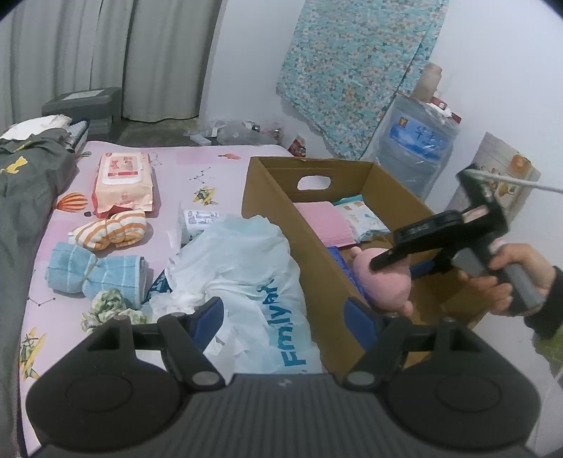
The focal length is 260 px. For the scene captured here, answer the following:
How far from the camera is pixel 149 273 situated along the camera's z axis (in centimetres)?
33.2

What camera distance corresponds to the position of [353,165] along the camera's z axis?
51.1cm

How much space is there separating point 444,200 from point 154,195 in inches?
38.95

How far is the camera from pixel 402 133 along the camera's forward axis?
0.781 meters

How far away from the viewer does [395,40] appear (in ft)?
3.052

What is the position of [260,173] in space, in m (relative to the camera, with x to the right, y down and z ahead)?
(-0.036, -0.099, 0.391)

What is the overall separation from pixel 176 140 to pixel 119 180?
5.421ft

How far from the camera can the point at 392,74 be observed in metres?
1.009

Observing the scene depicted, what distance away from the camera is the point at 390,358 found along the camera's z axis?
0.223 feet

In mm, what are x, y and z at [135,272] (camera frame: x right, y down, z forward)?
(-182, 42, 283)

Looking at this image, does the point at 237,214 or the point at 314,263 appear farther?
the point at 237,214

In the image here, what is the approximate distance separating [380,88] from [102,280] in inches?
53.05

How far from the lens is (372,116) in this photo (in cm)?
117.7

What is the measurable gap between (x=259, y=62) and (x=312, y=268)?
2068mm

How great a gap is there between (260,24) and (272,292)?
83.98 inches

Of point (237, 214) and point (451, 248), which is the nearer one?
point (451, 248)

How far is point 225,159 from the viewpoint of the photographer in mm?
645

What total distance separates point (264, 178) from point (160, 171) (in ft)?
0.980

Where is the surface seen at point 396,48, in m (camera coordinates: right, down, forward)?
(0.544, -0.923, 0.941)

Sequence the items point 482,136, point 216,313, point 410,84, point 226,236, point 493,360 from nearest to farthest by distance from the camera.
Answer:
1. point 493,360
2. point 216,313
3. point 226,236
4. point 482,136
5. point 410,84

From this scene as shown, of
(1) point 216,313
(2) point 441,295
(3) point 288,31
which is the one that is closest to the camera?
(1) point 216,313

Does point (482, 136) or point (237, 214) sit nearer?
point (237, 214)

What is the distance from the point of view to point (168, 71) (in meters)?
1.753
